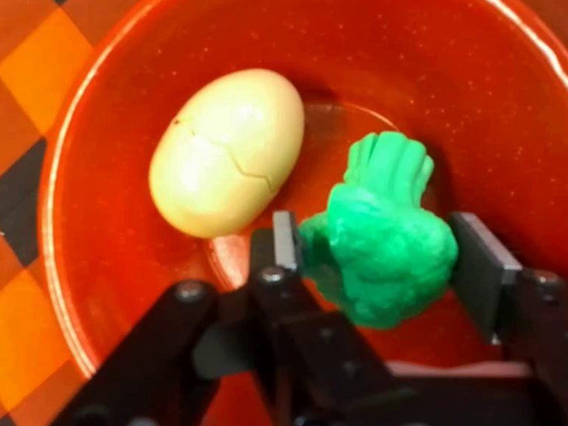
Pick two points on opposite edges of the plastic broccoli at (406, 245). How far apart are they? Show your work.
True size ≈ 4.0 cm
Edge pixels: (329, 196), (450, 274)
Size in pixels = √((450 − 329)² + (274 − 196)²) = 144 px
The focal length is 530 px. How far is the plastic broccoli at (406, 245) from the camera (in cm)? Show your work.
Depth = focal length × true size / size in pixels = 530 × 4.0 / 144 = 14.7 cm
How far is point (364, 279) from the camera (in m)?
0.150
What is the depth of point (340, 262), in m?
0.150
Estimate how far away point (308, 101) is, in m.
0.200
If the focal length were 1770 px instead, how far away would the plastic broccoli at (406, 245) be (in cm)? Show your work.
Depth = focal length × true size / size in pixels = 1770 × 4.0 / 144 = 49.2 cm
